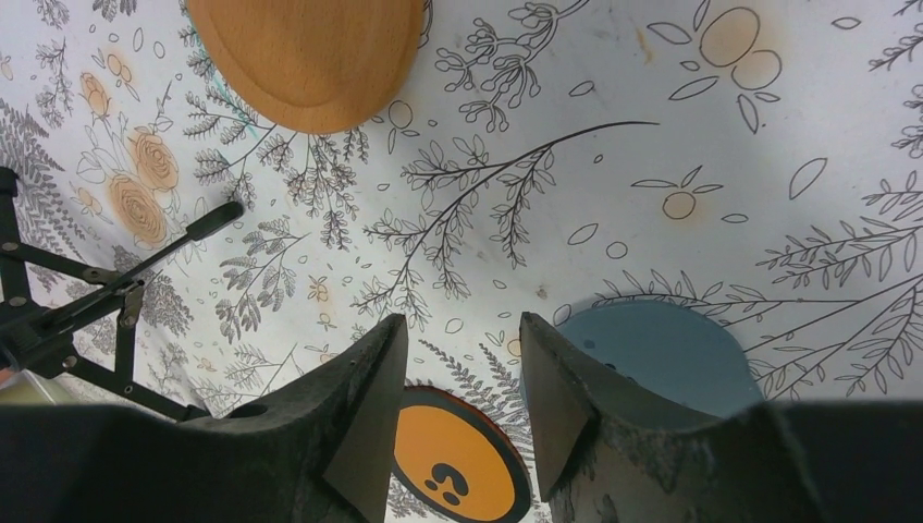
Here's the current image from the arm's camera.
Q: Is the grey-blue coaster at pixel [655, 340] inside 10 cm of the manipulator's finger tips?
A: Yep
